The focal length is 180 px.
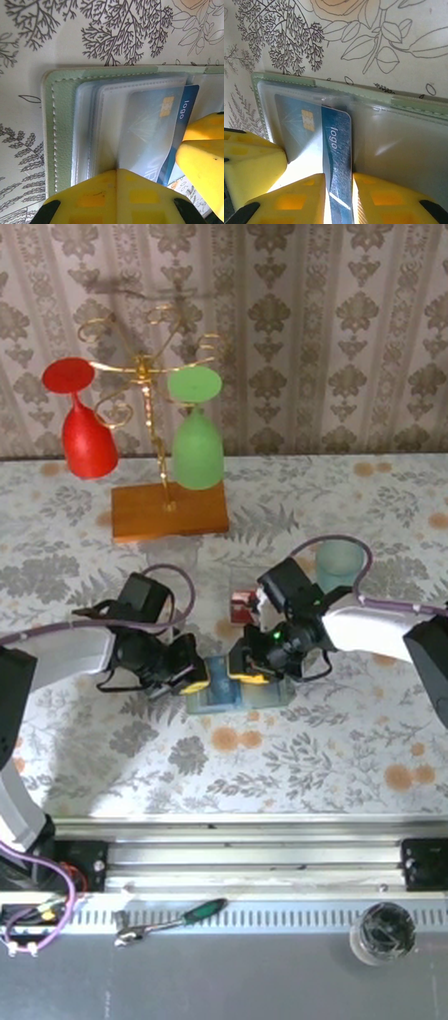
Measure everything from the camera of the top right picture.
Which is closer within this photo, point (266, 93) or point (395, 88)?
point (395, 88)

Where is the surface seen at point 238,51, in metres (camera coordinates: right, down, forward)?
(-0.076, -0.047, 0.140)

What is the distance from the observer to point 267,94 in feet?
0.378

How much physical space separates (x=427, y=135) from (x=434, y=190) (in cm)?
2.5

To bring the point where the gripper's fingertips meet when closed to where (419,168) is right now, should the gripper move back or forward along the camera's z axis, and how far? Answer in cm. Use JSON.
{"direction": "back", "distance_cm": 2.1}

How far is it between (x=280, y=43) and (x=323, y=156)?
69 millimetres

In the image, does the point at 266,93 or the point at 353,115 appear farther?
the point at 266,93

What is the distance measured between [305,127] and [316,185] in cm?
3.6

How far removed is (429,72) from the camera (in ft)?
0.200

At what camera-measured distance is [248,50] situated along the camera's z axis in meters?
0.130

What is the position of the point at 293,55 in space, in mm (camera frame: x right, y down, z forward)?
(-24, -32, 101)

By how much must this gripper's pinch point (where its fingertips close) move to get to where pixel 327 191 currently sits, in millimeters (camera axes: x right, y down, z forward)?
(-6, 13, 17)

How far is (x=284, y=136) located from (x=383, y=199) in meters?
0.075

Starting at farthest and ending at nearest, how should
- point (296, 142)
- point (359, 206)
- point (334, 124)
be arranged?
point (296, 142) → point (334, 124) → point (359, 206)

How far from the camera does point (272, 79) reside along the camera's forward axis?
0.120m

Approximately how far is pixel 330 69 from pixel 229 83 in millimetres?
131

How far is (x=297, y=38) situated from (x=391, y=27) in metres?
0.051

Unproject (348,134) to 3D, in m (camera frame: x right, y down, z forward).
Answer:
(0.006, 0.010, 0.084)

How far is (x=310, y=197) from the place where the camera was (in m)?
0.067

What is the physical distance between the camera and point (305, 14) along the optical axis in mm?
86

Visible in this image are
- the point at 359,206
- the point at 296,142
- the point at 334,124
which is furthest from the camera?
the point at 296,142

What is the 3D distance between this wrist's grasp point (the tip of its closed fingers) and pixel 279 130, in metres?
0.054

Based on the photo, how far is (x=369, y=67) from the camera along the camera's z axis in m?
0.074

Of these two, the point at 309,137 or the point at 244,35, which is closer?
the point at 309,137

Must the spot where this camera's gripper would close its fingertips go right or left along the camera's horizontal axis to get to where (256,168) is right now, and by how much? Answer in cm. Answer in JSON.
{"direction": "left", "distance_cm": 4.6}

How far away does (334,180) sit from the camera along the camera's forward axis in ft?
0.333

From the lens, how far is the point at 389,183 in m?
0.075
